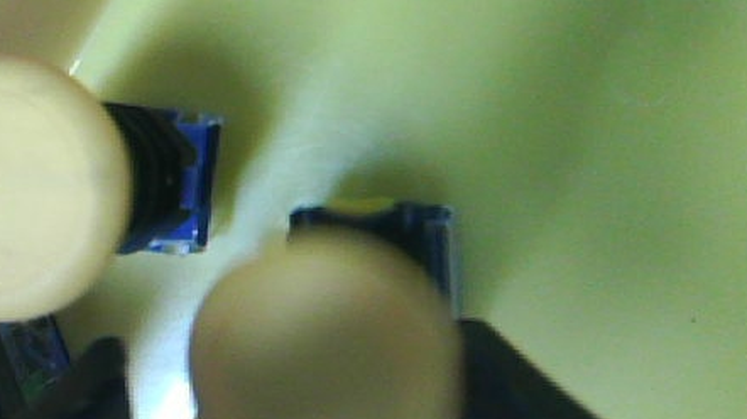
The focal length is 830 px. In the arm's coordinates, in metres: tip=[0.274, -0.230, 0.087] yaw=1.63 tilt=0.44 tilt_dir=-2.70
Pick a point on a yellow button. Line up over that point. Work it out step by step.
Yellow button: pixel (323, 369)
Spot straight below the gripper: (301, 396)
Gap right in the image ≈ 0.004 m
Gap up in the image ≈ 0.005 m
Image right, in the arm's axes = (cos(yaw), sin(yaw)) = (cos(1.63), sin(1.63)) = (-0.059, 0.998)
Image up, in the arm's axes = (-sin(yaw), cos(yaw)) = (-0.998, -0.059)
Move = gap right * image right + gap up * image up = 0.004 * (-0.059, 0.998) + 0.005 * (-0.998, -0.059) = (-0.005, 0.004) m
Goal = tip + move = (0.274, -0.230) + (-0.005, 0.004) = (0.269, -0.226) m
Length of the move = sqrt((-0.005)^2 + 0.004^2) = 0.006 m
Lined up before the move (within 0.02 m)? 0.006 < 0.02, so yes
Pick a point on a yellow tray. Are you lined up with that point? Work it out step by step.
Yellow tray: pixel (592, 2)
Spot straight below the gripper: (301, 396)
Gap right in the image ≈ 0.052 m
Gap up in the image ≈ 0.068 m
Image right, in the arm's axes = (cos(yaw), sin(yaw)) = (cos(1.63), sin(1.63)) = (-0.059, 0.998)
Image up, in the arm's axes = (-sin(yaw), cos(yaw)) = (-0.998, -0.059)
Move = gap right * image right + gap up * image up = 0.052 * (-0.059, 0.998) + 0.068 * (-0.998, -0.059) = (-0.071, 0.048) m
Goal = tip + move = (0.274, -0.230) + (-0.071, 0.048) = (0.203, -0.182) m
Length of the move = sqrt((-0.071)^2 + 0.048^2) = 0.086 m
Lined up (within 0.02 m)? 0.086 >= 0.02, so no
